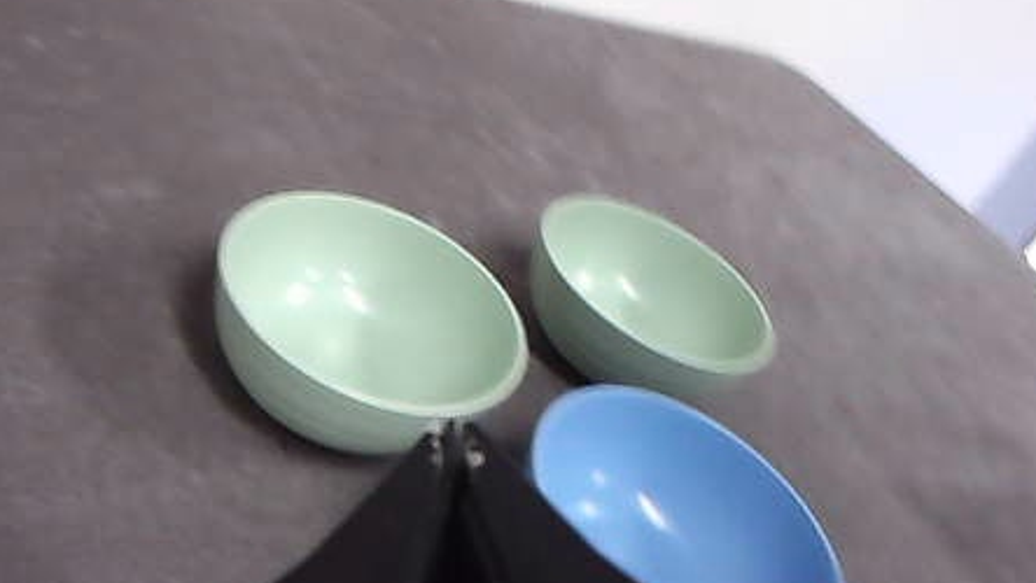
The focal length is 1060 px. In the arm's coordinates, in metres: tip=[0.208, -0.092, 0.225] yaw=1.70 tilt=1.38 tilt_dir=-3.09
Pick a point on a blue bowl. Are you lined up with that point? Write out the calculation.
Blue bowl: pixel (689, 521)
Going straight down, the gripper lands: below the image
Gap right in the image ≈ 0.198 m
Gap up in the image ≈ 0.237 m
Image right, in the arm's axes = (cos(yaw), sin(yaw)) = (cos(1.70), sin(1.70)) = (-0.129, 0.992)
Image up, in the arm's axes = (-sin(yaw), cos(yaw)) = (-0.992, -0.129)
Move = gap right × image right + gap up × image up = 0.198 × (-0.129, 0.992) + 0.237 × (-0.992, -0.129) = (-0.261, 0.166) m
New position = tip + move = (0.208, -0.092) + (-0.261, 0.166) = (-0.053, 0.074) m
Length of the move = √((-0.261)² + 0.166²) = 0.309 m
Lined up (within 0.02 m)? 0.309 ≥ 0.02, so no
